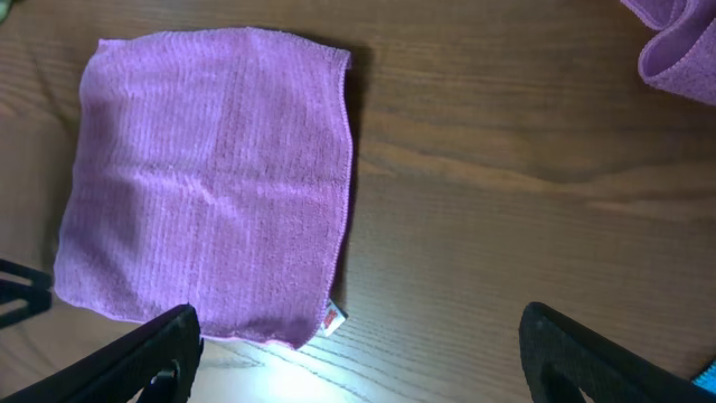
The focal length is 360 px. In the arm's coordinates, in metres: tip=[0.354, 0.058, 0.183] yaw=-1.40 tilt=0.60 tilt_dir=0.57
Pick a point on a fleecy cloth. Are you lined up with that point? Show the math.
Fleecy cloth: pixel (205, 218)
Going straight down, the gripper lands at: (419, 274)
Gap right in the image ≈ -0.194 m
Gap up in the image ≈ 0.045 m
Image right, in the arm's axes = (cos(yaw), sin(yaw)) = (cos(-1.40), sin(-1.40)) = (0.170, -0.985)
Image up, in the arm's axes = (-sin(yaw), cos(yaw)) = (0.985, 0.170)
Move = gap right × image right + gap up × image up = -0.194 × (0.170, -0.985) + 0.045 × (0.985, 0.170) = (0.011, 0.199) m
Goal = tip + move = (0.354, 0.058) + (0.011, 0.199) = (0.365, 0.257) m
Length of the move = √(0.011² + 0.199²) = 0.199 m
Lined up (within 0.02 m)? 0.199 ≥ 0.02, so no
